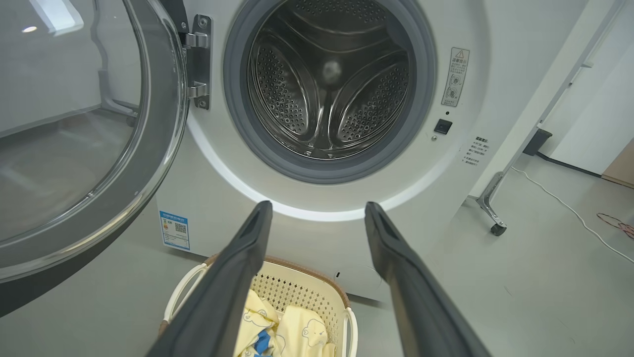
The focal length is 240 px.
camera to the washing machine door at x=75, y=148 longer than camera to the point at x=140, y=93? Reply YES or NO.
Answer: NO
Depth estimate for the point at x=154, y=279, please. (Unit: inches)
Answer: ~21.3 inches
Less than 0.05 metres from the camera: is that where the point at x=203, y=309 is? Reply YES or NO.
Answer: NO
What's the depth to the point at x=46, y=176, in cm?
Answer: ~22.4 centimetres
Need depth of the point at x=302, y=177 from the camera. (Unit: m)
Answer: ~0.471 metres
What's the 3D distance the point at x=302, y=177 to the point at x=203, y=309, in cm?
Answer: ~40.7 centimetres
